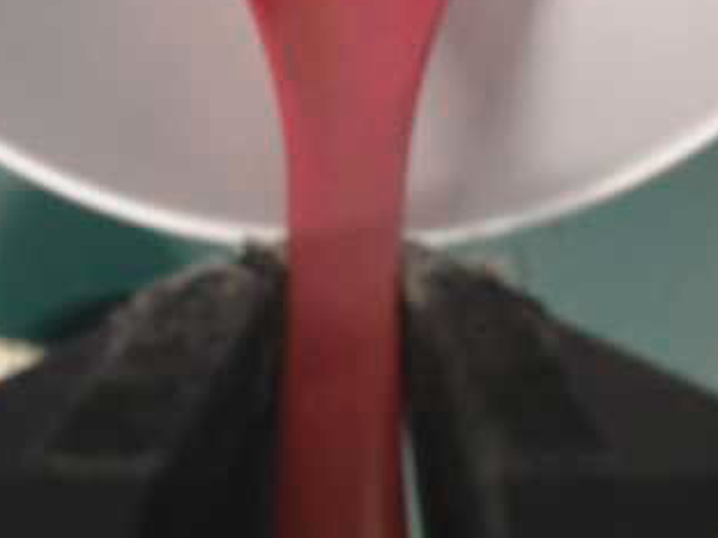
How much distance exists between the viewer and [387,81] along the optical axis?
166mm

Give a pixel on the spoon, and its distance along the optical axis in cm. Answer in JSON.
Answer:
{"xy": [344, 168], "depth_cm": 16.2}

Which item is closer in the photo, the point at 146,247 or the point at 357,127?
the point at 357,127

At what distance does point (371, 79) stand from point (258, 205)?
2.1cm

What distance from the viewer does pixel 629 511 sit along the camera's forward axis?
0.08 metres

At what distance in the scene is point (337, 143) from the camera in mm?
163

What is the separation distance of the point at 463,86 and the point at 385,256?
43 mm

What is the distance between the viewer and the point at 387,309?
157mm

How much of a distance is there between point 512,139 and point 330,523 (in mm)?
58

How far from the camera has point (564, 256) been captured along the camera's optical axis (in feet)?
0.84

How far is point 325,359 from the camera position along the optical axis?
0.511 feet

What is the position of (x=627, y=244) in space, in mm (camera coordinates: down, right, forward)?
(-4, 45, 252)

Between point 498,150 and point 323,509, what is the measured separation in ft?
0.18

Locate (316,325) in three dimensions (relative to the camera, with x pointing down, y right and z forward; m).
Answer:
(0.006, -0.004, 0.157)

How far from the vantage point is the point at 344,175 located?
0.16 m

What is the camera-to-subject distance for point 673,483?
0.280ft
